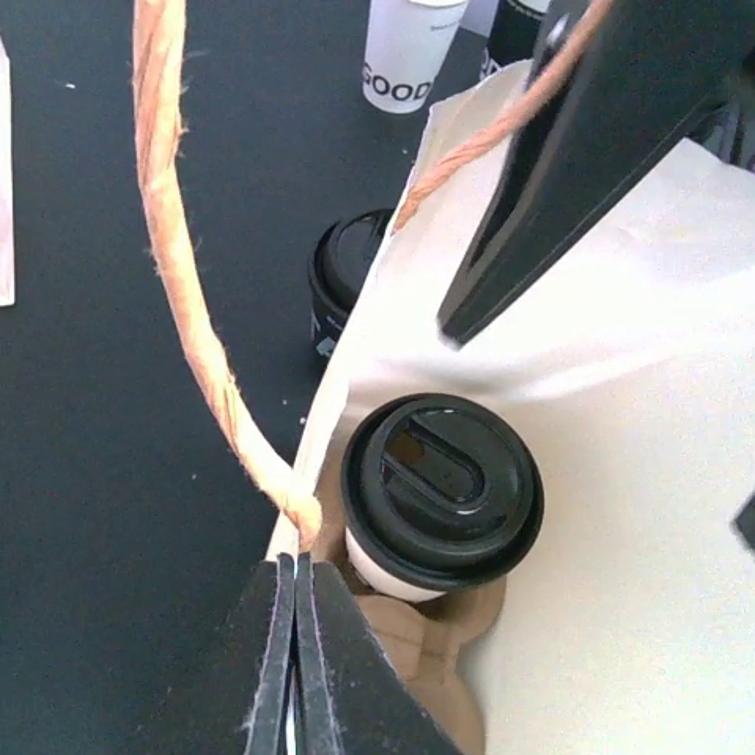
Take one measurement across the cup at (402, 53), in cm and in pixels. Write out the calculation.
Physical size ≈ 6.8 cm
Endpoints: (365, 50), (443, 58)
Apparent size = sqrt((443 - 365)^2 + (58 - 50)^2) = 78 px
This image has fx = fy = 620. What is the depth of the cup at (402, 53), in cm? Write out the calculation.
Depth = focal length * physical size / apparent size = 620 * 6.8 / 78 = 54.1 cm
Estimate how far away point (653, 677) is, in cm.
21.2
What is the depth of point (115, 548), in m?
0.358
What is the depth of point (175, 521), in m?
0.369
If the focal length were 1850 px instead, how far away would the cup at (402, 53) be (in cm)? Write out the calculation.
Depth = focal length * physical size / apparent size = 1850 * 6.8 / 78 = 161.3 cm
